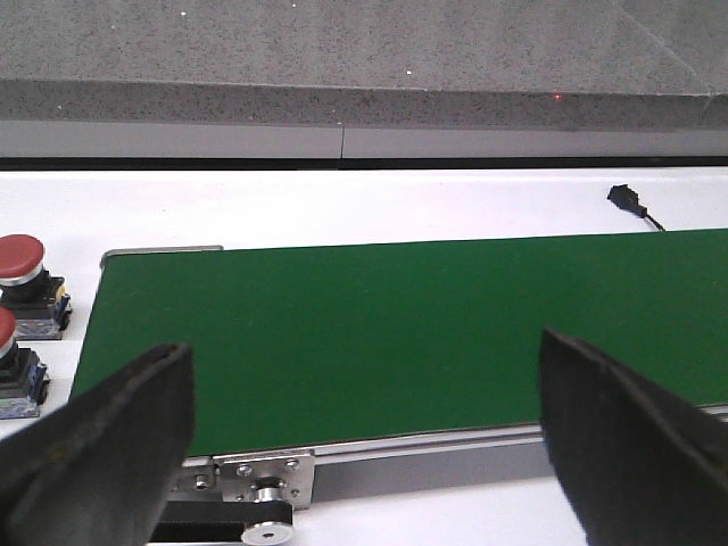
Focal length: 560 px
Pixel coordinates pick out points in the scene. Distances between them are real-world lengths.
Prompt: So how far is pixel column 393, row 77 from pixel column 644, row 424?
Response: 49.3 cm.

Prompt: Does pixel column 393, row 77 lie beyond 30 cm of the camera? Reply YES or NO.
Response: YES.

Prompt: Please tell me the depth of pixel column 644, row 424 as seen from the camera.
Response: 7.6 cm.

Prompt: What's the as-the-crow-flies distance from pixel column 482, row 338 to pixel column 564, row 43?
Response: 42.4 cm.

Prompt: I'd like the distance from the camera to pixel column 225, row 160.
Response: 56.6 cm.

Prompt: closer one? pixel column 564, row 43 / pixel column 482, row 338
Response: Pixel column 482, row 338.

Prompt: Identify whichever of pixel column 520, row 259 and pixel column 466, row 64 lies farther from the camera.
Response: Pixel column 466, row 64.

